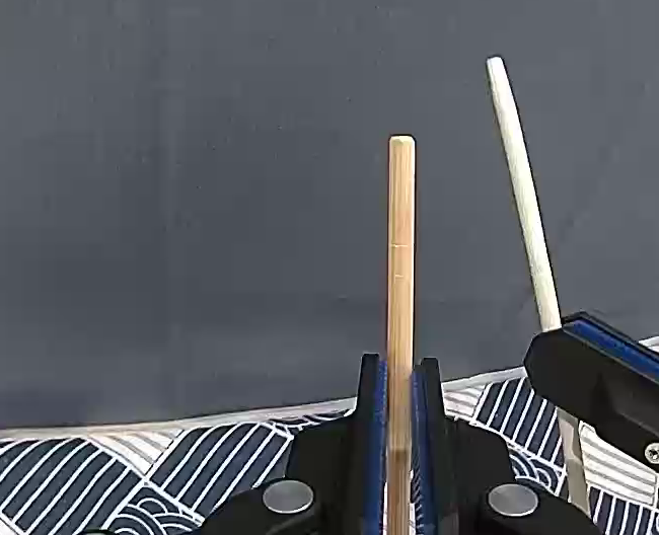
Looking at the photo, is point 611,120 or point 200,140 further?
point 611,120

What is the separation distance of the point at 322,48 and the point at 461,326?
0.210 m

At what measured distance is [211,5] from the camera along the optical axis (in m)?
0.173

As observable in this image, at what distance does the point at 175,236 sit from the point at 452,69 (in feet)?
0.408

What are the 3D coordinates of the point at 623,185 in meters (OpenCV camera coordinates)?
(0.152, -0.041, 0.296)

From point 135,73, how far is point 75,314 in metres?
0.125

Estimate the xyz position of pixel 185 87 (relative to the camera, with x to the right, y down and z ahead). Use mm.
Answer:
(-48, -57, 192)

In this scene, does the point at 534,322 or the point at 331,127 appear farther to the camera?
the point at 534,322

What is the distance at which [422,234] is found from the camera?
0.282 meters

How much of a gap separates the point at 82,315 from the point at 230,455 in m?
0.135

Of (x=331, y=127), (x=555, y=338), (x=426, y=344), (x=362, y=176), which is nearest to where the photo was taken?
(x=555, y=338)

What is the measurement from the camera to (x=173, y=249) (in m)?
0.248

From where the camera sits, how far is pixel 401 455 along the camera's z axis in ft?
0.387

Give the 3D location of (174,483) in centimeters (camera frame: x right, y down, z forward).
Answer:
(-8.9, 12.3, 33.3)

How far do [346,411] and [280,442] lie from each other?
0.164ft

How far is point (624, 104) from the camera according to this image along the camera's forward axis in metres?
0.249

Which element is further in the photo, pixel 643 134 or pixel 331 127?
pixel 643 134

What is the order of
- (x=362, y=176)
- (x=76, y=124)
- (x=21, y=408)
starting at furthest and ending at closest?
(x=21, y=408) > (x=362, y=176) > (x=76, y=124)

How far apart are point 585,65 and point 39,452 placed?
34.5 centimetres

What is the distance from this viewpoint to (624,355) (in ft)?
0.434

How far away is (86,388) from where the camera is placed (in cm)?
30.7

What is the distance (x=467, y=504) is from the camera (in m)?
0.079

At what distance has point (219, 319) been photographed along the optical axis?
0.291 meters
